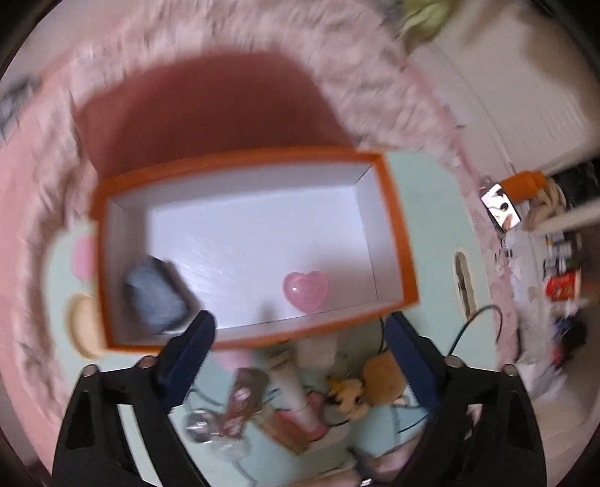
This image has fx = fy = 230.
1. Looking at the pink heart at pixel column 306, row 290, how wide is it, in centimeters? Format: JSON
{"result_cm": 3.7}
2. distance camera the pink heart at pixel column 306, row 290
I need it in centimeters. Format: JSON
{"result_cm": 18.6}
